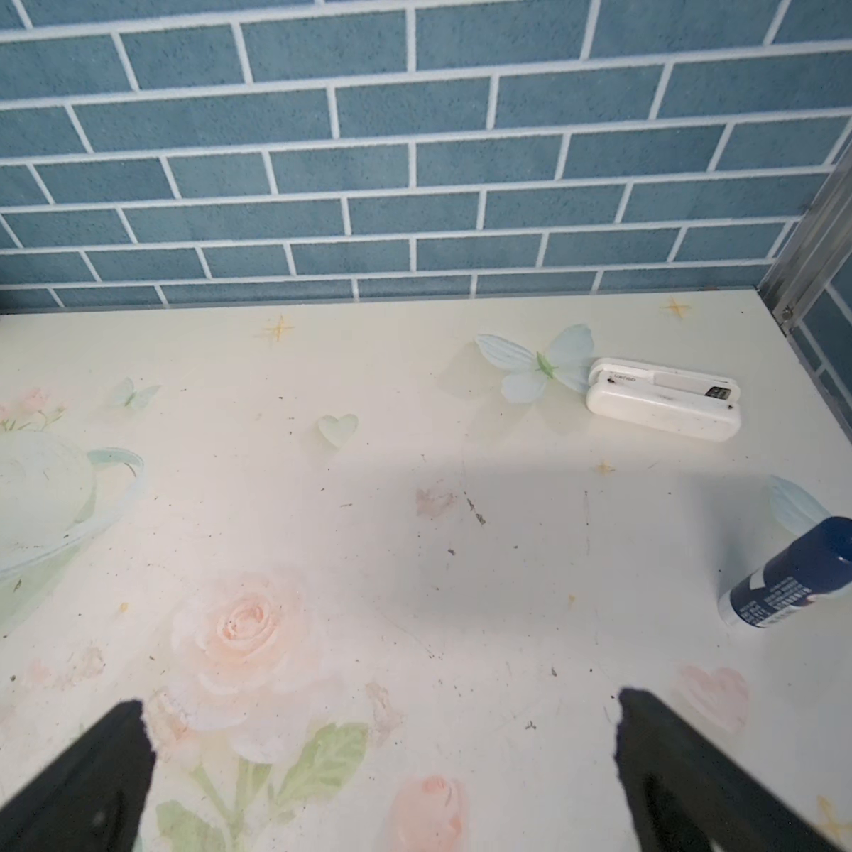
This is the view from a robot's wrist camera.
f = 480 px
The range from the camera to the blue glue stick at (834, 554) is nine inches.
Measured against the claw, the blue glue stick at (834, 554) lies right.
